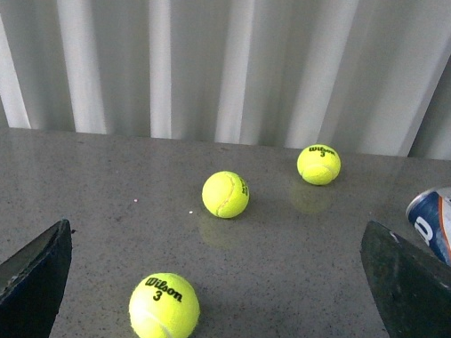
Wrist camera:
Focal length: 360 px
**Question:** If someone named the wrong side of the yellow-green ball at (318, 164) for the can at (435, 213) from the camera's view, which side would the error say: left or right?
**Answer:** Left.

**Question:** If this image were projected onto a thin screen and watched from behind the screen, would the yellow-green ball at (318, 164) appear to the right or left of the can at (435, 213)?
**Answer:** Right.

